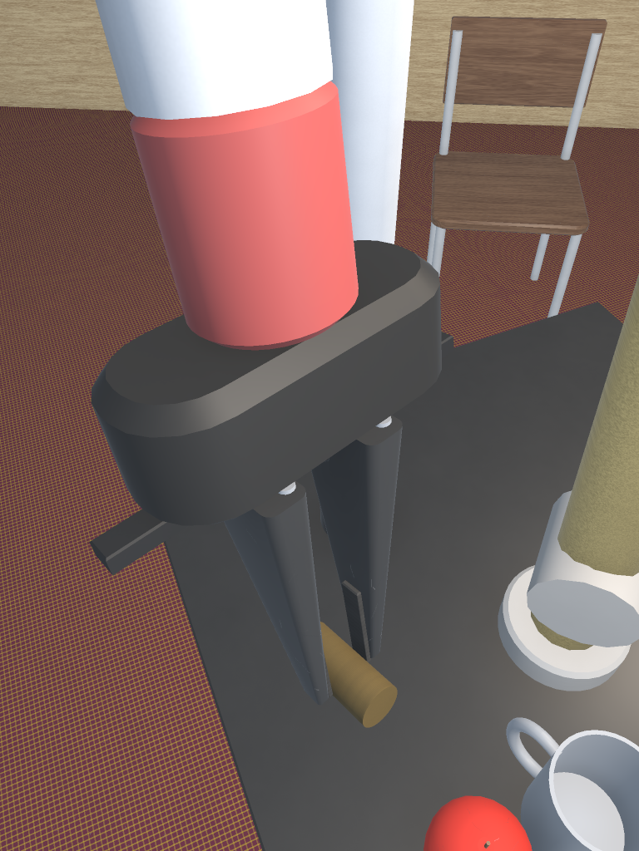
Checking: how far is the cylinder at 356,681 from my camera right now?
249 millimeters
How far apart are the mug at 581,790 and the cylinder at 356,681 in real space, point to point?
398 millimeters
Judge whether the spot at pixel 606,633 lies more than 600 millimeters away from the camera. (yes/no)
no
